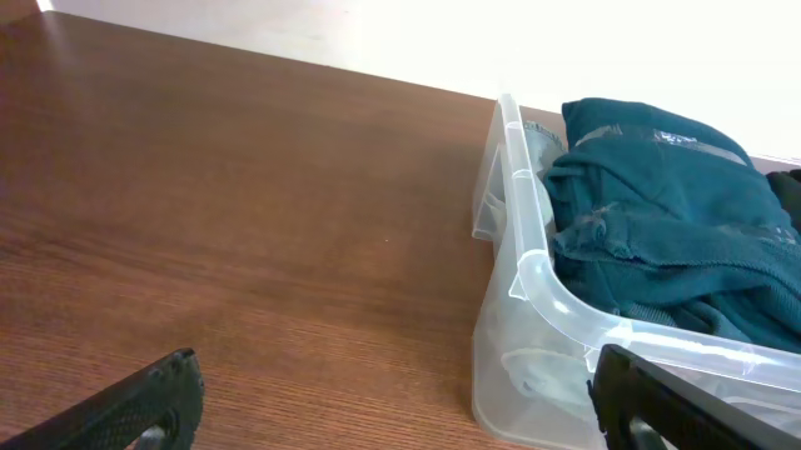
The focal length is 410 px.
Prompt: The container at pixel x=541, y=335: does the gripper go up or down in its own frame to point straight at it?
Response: down

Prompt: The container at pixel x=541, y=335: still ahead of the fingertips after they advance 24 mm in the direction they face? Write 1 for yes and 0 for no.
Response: 1

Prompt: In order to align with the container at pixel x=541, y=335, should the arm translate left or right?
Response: right

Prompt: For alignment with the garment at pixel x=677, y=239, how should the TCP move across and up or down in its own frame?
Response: right 139 mm; down 23 mm

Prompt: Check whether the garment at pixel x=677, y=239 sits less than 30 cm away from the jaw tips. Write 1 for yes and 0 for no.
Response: 1

